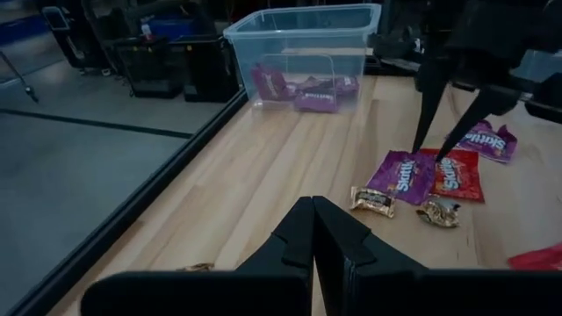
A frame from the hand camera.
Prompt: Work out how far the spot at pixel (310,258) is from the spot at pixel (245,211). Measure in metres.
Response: 0.30

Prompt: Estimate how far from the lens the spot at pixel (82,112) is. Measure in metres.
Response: 2.71

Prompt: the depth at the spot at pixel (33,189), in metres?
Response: 1.84

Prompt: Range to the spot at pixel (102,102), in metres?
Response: 2.85

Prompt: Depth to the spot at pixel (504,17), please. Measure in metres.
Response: 0.20

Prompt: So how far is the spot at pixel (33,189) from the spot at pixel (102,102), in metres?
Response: 1.29

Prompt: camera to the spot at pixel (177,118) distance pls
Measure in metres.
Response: 2.40

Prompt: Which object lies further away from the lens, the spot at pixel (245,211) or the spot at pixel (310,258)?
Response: spot at pixel (245,211)

